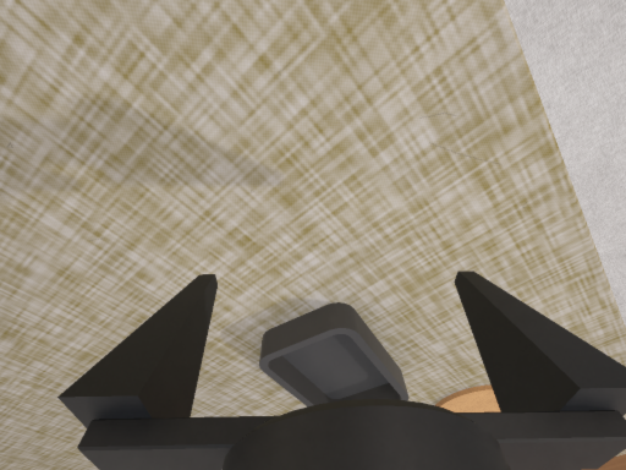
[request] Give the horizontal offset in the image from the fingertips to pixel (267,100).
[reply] 0.027 meters left
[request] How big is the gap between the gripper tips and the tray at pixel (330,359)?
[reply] 0.134 meters
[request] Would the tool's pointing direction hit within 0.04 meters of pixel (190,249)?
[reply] no
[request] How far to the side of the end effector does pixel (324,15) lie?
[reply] 0.004 meters left
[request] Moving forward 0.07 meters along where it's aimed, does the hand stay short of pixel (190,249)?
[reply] no
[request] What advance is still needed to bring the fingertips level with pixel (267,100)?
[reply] 0.050 meters
